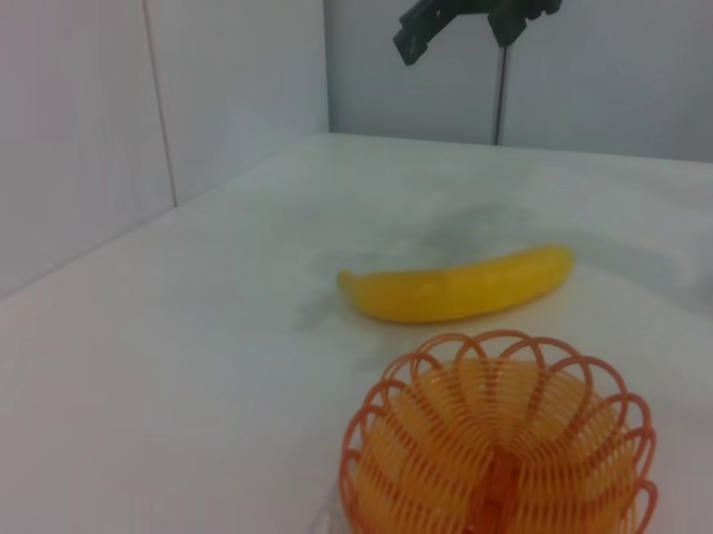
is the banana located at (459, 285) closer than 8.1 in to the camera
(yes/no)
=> No
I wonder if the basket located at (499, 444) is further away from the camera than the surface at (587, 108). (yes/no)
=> No
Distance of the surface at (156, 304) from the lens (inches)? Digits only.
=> 20.4
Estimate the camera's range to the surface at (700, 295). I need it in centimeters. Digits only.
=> 50.8
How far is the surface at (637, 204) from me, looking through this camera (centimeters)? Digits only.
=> 68.7
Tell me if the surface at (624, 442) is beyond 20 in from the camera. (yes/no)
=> No
